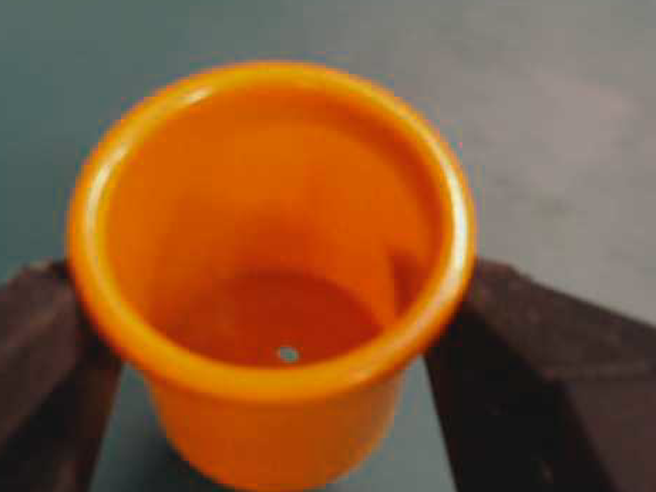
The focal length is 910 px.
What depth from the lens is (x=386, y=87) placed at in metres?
0.246

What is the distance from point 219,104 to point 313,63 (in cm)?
11.3

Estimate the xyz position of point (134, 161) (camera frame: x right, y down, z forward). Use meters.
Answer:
(-0.029, -0.013, 0.134)

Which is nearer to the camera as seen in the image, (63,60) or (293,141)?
(293,141)

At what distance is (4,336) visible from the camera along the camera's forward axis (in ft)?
0.326

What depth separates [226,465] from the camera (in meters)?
0.144

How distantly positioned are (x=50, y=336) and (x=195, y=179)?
0.047m

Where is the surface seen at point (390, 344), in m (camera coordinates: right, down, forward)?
(0.008, 0.013, 0.116)

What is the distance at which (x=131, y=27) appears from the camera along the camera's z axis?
25.0 cm

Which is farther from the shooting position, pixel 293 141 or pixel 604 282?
pixel 604 282

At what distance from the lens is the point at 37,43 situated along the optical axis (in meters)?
0.243

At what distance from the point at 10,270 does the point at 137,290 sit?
67 millimetres

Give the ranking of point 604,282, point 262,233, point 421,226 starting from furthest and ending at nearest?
point 604,282 > point 262,233 > point 421,226

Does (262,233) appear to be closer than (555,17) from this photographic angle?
Yes

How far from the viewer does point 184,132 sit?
14.0 cm

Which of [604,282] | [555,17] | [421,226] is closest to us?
[421,226]

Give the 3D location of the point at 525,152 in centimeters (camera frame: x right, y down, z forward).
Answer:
(5.1, -2.4, 23.6)

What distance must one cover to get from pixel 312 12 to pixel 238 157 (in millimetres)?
124

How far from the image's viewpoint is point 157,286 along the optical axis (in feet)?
0.507

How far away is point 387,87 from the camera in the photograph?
24.6 centimetres

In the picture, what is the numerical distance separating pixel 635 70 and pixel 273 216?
14.3 cm

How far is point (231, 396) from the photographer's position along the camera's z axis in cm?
11.1

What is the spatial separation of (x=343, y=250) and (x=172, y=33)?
0.384ft
